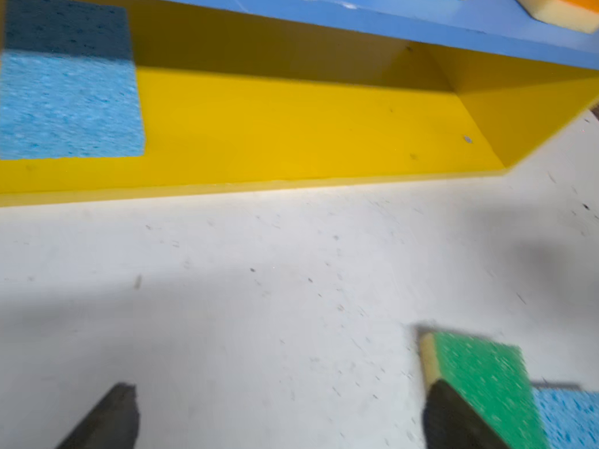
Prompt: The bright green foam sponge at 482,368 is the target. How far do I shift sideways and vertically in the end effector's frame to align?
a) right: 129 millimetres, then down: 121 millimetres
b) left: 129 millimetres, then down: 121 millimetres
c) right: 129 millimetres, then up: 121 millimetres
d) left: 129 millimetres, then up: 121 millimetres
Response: a

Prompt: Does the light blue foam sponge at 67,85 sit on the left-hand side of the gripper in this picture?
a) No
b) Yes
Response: b

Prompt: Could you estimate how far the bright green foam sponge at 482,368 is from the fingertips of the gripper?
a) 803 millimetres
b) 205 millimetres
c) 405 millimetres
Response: b

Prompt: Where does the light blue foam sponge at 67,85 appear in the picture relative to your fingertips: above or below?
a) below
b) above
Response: b

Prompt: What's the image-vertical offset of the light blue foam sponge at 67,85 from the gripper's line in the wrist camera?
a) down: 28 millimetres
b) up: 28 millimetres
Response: b

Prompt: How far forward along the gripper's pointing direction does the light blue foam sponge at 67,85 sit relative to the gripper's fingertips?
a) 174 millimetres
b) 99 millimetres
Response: a

